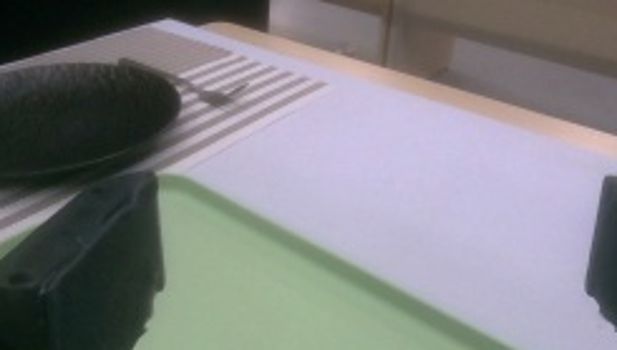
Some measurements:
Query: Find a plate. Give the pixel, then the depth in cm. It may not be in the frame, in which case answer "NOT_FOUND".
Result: (41,117), 48cm
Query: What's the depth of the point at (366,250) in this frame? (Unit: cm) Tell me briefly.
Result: Maybe 36cm.
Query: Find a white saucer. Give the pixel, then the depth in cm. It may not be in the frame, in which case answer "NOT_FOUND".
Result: NOT_FOUND
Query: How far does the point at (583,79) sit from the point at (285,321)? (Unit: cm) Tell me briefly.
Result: I'd say 162cm.
